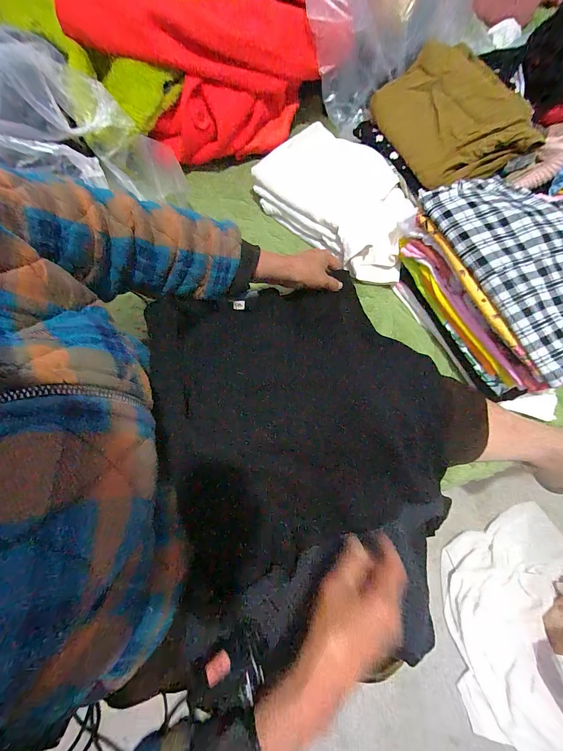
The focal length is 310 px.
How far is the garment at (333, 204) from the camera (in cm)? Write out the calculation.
Opposite edges: (251, 168), (399, 275)
True span: about 33.2 cm
Span in pixels = sqrt((399 - 251)^2 + (275 - 168)^2) = 183 px
Depth = focal length * true span / span in pixels = 310 * 33.2 / 183 = 56.2 cm
